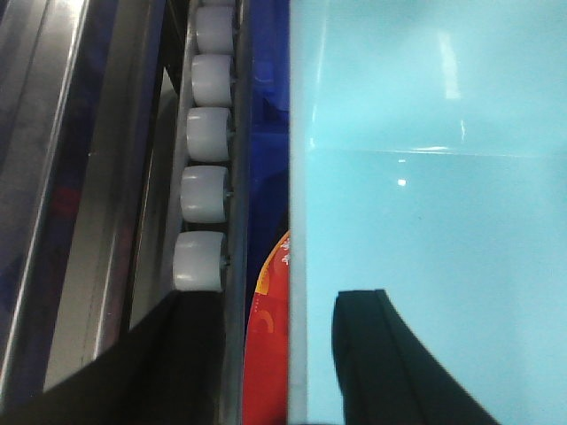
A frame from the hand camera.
For this image, determine the depth of pixel (541, 231). (in centimetres) Round it. Answer in a sentence.
Pixel (541, 231) appears at a camera distance of 23 cm.
Along the viewing direction, how far away is pixel (42, 280), in centimetres? Round it. Answer in a sentence.
Measured from the camera, pixel (42, 280) is 22 cm away.
I wonder if pixel (207, 57) is further away from the camera than pixel (555, 357). Return a boolean.
True
Depth check: is pixel (554, 104) in front of pixel (298, 283) from the camera's point of view? Return a boolean.
False
From this vantage point, how far off is pixel (354, 384), in centimetres? Round it. Answer in a sentence.
The scene depth at pixel (354, 384) is 8 cm.
From pixel (554, 104), how far is pixel (207, 57), in centimetres? Round it. Answer in a sentence.
The direct distance between pixel (554, 104) and pixel (207, 57) works out to 20 cm.
